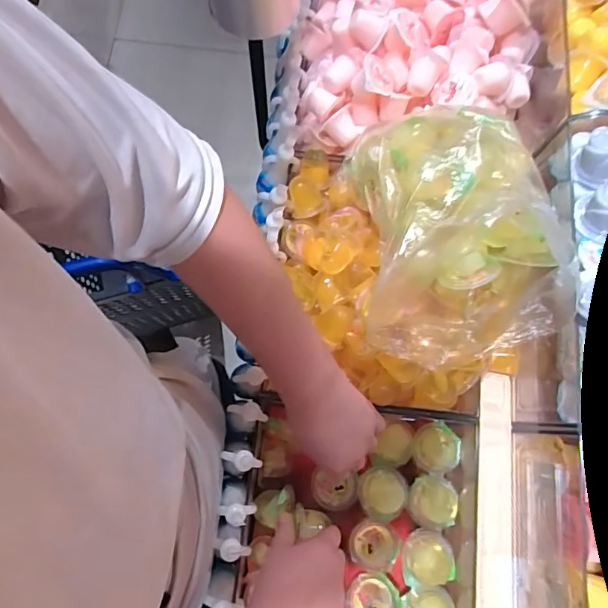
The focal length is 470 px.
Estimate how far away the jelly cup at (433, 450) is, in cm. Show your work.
Edges: (436, 420), (436, 474)
Real span ≈ 6.3 cm
Span in the image = 474 - 420 = 54 px
Distance = focal length × real span / span in the image = 470 × 6.3 / 54 = 54.8 cm
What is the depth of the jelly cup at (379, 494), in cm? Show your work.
Edges: (383, 467), (383, 522)
Real span ≈ 6.4 cm
Span in the image = 522 - 467 = 55 px
Distance = focal length × real span / span in the image = 470 × 6.4 / 55 = 54.7 cm
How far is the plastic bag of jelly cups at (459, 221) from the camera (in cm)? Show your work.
Edges: (452, 106), (452, 366)
Real span ≈ 25.5 cm
Span in the image = 366 - 106 = 260 px
Distance = focal length × real span / span in the image = 470 × 25.5 / 260 = 46.1 cm
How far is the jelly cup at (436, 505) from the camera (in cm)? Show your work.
Edges: (433, 474), (433, 529)
Real span ≈ 6.4 cm
Span in the image = 529 - 474 = 55 px
Distance = focal length × real span / span in the image = 470 × 6.4 / 55 = 54.7 cm
